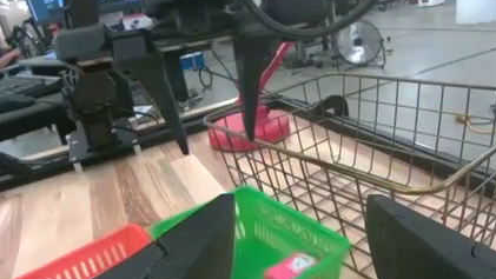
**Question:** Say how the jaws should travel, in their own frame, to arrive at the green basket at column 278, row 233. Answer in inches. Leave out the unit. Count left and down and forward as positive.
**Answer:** [-0.1, +6.3, +8.8]

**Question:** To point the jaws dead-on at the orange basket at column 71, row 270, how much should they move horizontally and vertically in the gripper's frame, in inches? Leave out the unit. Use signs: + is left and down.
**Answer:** [+7.1, +6.5]

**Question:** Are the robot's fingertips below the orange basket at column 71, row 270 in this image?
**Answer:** No.

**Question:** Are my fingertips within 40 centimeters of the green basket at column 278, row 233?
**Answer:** Yes.

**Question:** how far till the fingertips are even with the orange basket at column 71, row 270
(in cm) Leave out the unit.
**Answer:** 17.7

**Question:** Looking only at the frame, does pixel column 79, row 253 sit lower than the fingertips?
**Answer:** Yes.

